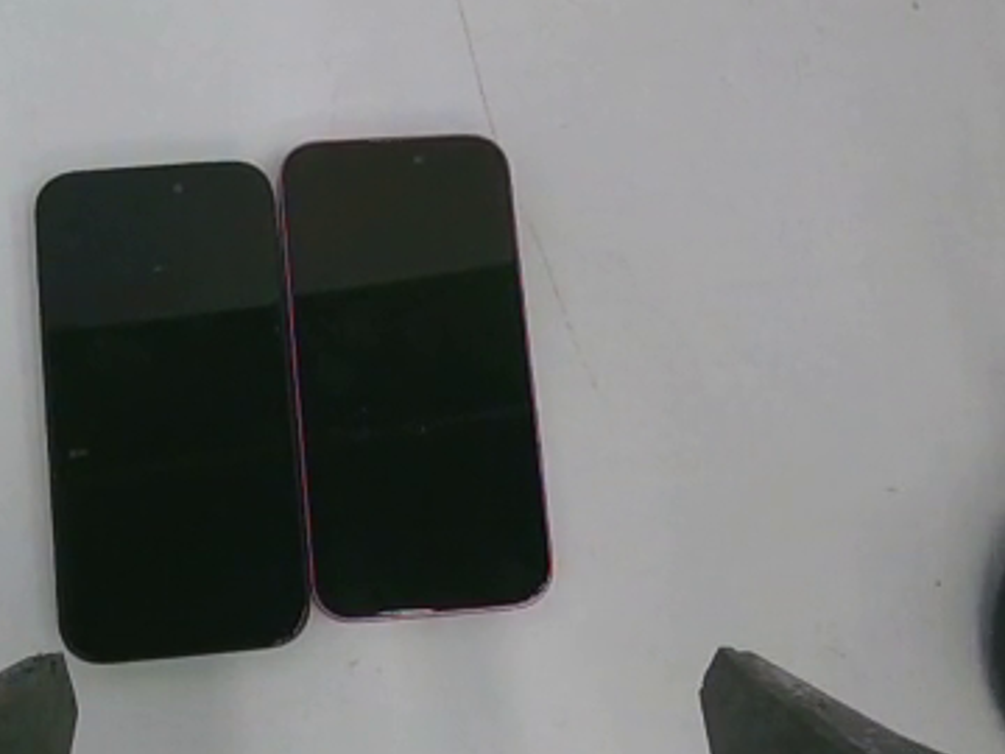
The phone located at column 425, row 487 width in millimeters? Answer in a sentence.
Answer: The phone located at column 425, row 487 has a width of 71 mm.
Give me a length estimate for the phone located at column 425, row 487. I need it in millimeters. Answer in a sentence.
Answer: The estimate for the length of the phone located at column 425, row 487 is 151 mm.
